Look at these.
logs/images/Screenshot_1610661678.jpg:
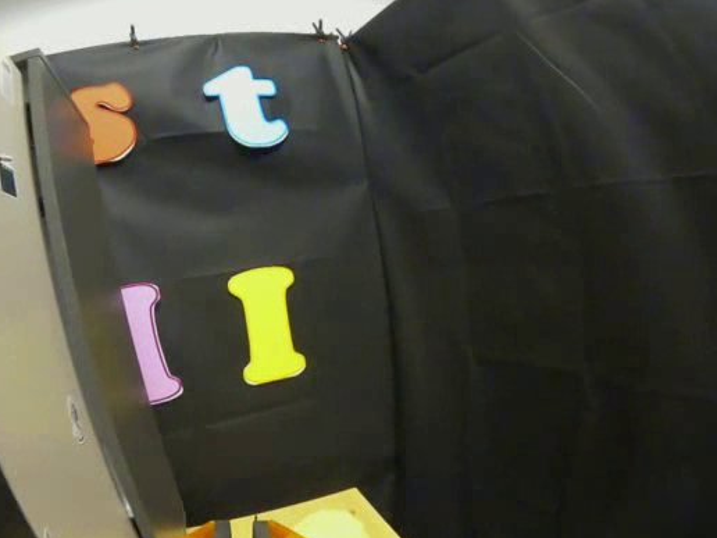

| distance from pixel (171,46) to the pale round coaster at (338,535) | 129.8 centimeters |
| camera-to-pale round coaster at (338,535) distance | 57.2 centimeters |
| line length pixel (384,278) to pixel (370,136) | 43.3 centimeters |
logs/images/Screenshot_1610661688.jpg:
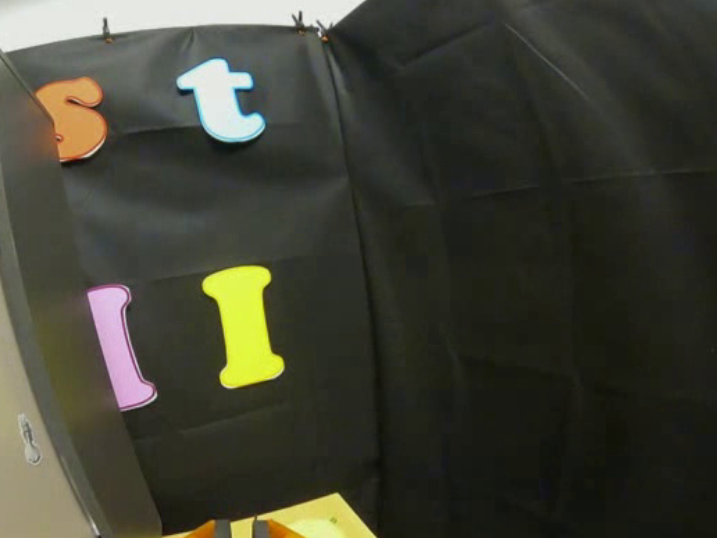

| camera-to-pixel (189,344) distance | 88.7 centimeters |
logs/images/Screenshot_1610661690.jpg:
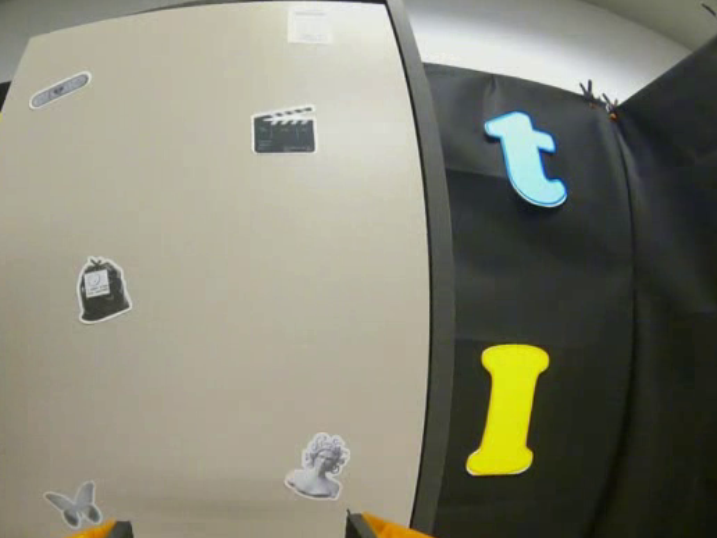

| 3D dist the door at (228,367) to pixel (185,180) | 15.7 centimeters |
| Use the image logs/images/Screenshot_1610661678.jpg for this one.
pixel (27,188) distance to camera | 33.0 centimeters |
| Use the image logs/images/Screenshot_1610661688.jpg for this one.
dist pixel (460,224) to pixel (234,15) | 89.5 centimeters |
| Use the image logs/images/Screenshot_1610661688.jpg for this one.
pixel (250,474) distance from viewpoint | 92.5 centimeters |
